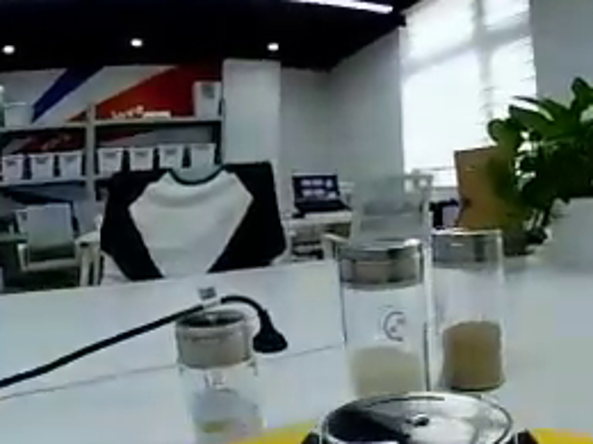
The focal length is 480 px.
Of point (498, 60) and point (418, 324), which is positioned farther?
point (498, 60)

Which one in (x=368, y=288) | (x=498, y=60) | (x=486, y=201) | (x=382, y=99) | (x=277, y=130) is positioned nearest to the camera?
(x=368, y=288)

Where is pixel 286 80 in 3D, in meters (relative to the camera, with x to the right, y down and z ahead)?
(-0.166, -1.627, 5.431)

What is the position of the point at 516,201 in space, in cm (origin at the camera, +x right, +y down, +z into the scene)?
(39.5, -3.8, 80.1)

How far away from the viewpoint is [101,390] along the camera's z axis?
389 mm

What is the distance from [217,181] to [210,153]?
3.936 meters

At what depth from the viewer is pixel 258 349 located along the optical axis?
473 mm

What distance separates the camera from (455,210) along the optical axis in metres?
3.362

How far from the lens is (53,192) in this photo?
14.901ft

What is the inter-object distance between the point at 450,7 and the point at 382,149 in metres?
1.600

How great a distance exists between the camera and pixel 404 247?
284 mm

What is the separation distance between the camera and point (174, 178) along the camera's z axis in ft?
3.995

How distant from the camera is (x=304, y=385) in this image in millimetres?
383

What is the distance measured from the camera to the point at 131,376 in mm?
425

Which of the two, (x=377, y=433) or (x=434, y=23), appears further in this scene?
(x=434, y=23)

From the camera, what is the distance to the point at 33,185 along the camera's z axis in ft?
14.641

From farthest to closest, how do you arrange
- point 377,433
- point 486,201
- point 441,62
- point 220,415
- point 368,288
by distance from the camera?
point 441,62 → point 486,201 → point 368,288 → point 220,415 → point 377,433

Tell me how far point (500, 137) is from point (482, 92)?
8.644 ft

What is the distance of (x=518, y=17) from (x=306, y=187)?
1.911 metres

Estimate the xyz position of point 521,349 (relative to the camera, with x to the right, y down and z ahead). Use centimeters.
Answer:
(20.5, 12.2, 40.0)

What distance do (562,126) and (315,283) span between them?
0.540 meters

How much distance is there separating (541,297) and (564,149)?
0.328m

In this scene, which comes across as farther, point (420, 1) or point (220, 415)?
point (420, 1)
